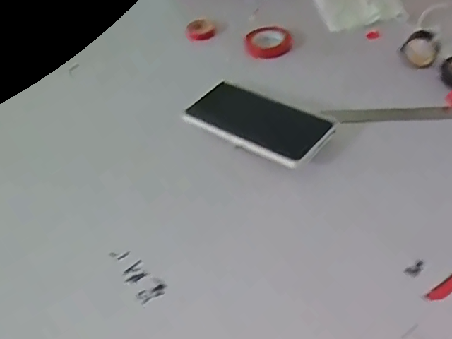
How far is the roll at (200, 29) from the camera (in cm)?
67.9
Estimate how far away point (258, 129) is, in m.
0.52
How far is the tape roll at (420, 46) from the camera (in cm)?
58.2
